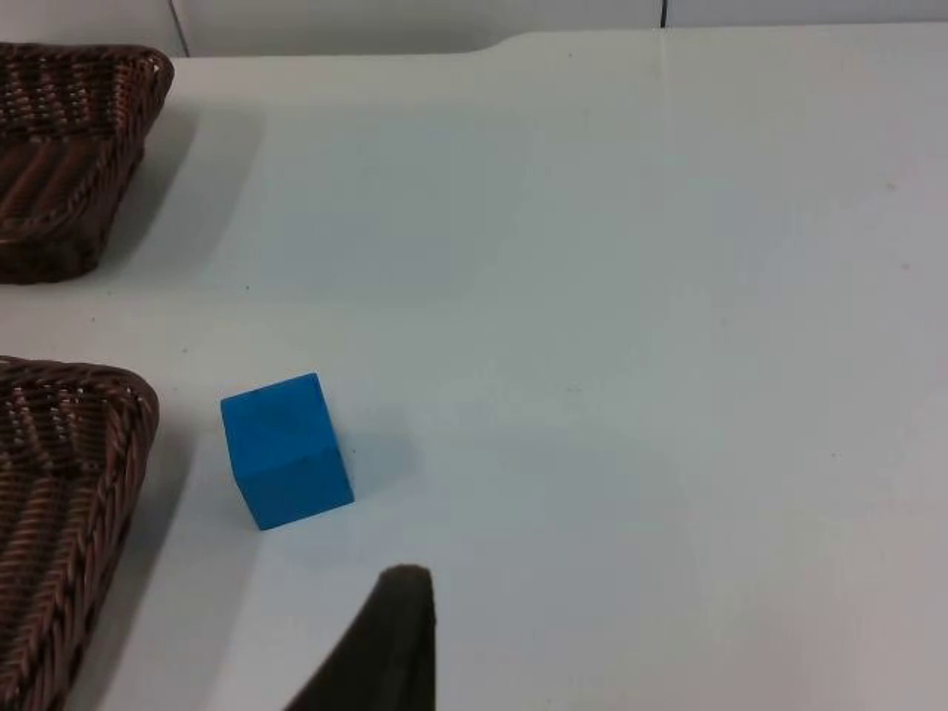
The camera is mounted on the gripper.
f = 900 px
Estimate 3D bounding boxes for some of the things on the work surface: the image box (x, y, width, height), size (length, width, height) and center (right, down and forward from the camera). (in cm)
- blue cube: [221, 373, 133, 157]; [5.1, 4.8, 4.7]; [-9.1, 5.0, 44.3] cm

